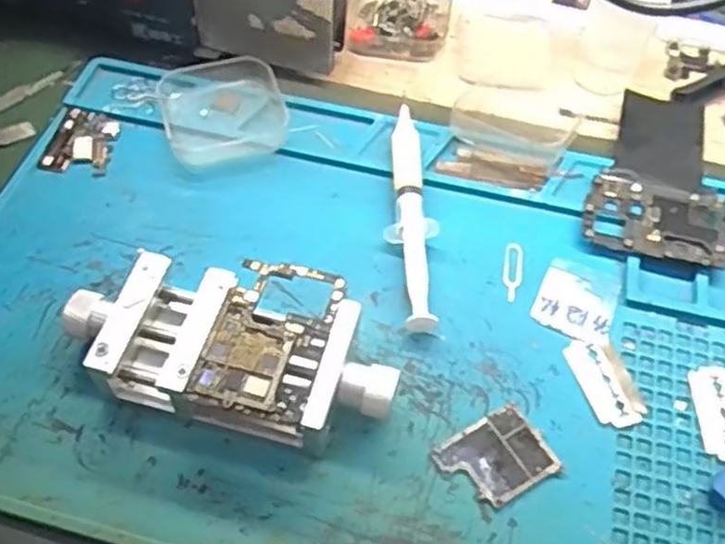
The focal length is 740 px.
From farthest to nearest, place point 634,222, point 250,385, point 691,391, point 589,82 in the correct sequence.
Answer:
point 589,82
point 634,222
point 691,391
point 250,385

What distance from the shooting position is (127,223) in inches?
14.28

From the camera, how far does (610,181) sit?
1.247ft

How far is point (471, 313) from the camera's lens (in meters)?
0.338

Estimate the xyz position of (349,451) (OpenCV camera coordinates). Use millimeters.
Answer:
(-5, 73, 299)

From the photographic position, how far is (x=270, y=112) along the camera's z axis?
15.81 inches

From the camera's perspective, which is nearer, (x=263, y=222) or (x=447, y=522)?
(x=447, y=522)

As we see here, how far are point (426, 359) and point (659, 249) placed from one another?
12.7cm

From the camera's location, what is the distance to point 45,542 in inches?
10.94

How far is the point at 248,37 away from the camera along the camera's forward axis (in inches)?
16.77

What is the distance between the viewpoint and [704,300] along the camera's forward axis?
343mm

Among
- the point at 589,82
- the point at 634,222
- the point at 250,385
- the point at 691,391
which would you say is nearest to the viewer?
the point at 250,385

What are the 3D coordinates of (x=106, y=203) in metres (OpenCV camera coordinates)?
(-0.128, -0.034, 0.367)

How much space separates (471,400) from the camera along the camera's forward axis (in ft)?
1.030

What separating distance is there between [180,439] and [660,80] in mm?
340

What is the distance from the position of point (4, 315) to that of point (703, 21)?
43.4cm

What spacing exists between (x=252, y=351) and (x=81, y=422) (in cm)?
7.8

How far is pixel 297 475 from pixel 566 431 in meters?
0.113

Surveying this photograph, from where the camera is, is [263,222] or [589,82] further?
[589,82]

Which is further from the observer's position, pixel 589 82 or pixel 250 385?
pixel 589 82

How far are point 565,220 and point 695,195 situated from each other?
0.070 metres

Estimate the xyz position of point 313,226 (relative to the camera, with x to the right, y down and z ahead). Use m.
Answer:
(-0.024, -0.022, 0.364)

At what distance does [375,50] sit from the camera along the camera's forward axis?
444 mm
